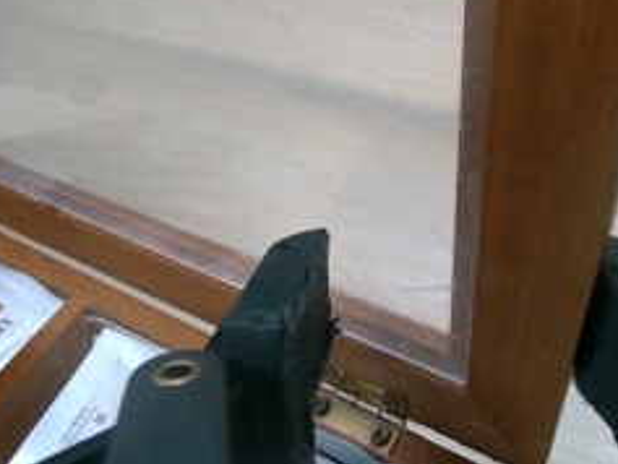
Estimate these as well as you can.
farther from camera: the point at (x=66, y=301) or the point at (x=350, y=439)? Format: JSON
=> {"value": "point at (x=66, y=301)"}
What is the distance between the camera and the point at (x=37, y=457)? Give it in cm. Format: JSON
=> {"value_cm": 15.4}
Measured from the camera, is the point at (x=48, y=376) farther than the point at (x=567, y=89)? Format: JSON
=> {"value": true}
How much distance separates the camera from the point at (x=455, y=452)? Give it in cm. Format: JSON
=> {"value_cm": 11.3}
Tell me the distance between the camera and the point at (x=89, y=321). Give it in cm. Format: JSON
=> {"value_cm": 16.7}
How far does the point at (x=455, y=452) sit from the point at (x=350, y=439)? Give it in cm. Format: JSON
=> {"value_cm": 2.4}
